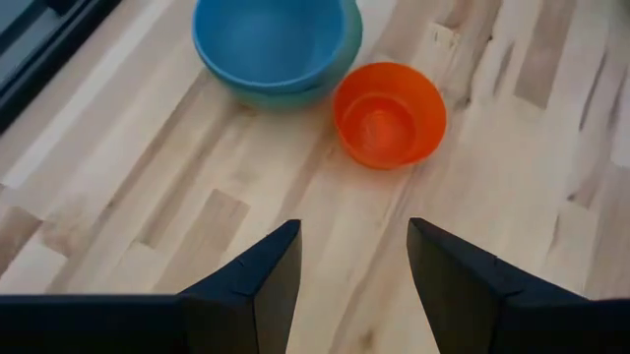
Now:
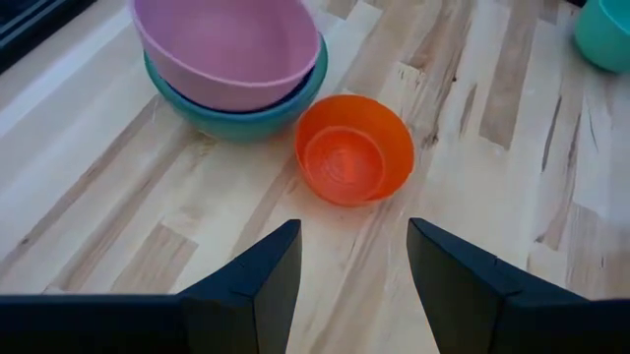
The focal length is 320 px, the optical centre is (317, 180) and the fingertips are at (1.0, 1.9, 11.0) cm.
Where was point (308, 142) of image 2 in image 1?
[345, 109]
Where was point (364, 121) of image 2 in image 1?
[398, 88]
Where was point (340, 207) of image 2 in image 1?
[375, 170]
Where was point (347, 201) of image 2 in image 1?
[382, 164]
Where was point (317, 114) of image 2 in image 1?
[352, 83]
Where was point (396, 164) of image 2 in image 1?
[428, 129]
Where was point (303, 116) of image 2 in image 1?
[339, 85]
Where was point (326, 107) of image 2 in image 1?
[361, 76]
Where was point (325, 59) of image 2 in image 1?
[359, 27]
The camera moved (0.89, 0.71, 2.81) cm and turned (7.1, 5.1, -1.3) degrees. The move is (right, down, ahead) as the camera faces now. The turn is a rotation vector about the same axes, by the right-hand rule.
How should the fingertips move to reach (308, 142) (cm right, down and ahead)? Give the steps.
In image 1: (345, 109)
Lens distortion: small
Corrected for the turn = (345, 109) rotated by (-7.1, -5.1, 1.3) degrees = (317, 150)
Disparity in x = 317 - 308 = 9 px, too small to triangulate
Depth: about 34.5 cm
Right of the camera = (x - centre x) * depth / focal length = (308 - 317) * 34.5 / 320 = -1.0 cm
Down from the camera = (y - centre y) * depth / focal length = (142 - 180) * 34.5 / 320 = -4.1 cm
From the fingertips = (right, down, depth) - fingertips = (-1.0, -4.1, 34.5) - (1.0, 1.9, 11.0) = (-2.0, -6.0, 23.5) cm
Between the fingers? no
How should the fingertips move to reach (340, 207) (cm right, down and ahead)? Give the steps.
In image 1: (375, 170)
Lens distortion: small
Corrected for the turn = (375, 170) rotated by (-7.1, -5.1, 1.3) degrees = (346, 211)
Disparity in x = 346 - 340 = 6 px, too small to triangulate
Depth: about 32.7 cm
Right of the camera = (x - centre x) * depth / focal length = (340 - 317) * 32.7 / 320 = 2.4 cm
Down from the camera = (y - centre y) * depth / focal length = (207 - 180) * 32.7 / 320 = 2.8 cm
From the fingertips = (right, down, depth) - fingertips = (2.4, 2.8, 32.7) - (1.0, 1.9, 11.0) = (1.4, 0.9, 21.7) cm
Between the fingers? no
